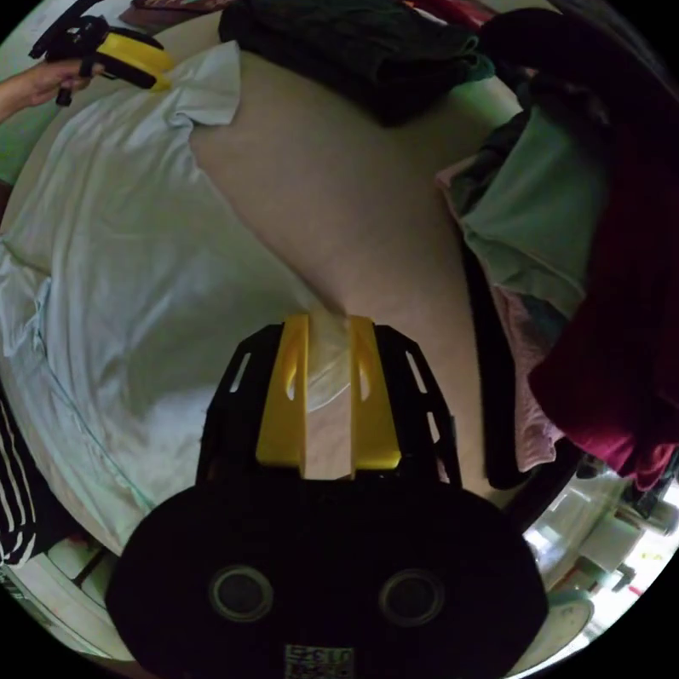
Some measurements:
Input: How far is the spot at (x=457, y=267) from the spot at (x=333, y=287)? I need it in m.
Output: around 0.099 meters
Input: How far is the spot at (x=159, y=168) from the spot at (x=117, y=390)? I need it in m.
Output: around 0.195 meters
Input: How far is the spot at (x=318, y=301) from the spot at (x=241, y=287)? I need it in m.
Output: around 0.054 meters
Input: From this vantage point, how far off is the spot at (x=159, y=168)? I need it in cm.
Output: around 13.8 centimeters
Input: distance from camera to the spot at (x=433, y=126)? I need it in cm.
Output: around 16.3 centimeters
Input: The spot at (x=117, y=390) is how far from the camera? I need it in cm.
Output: around 14.1 centimeters
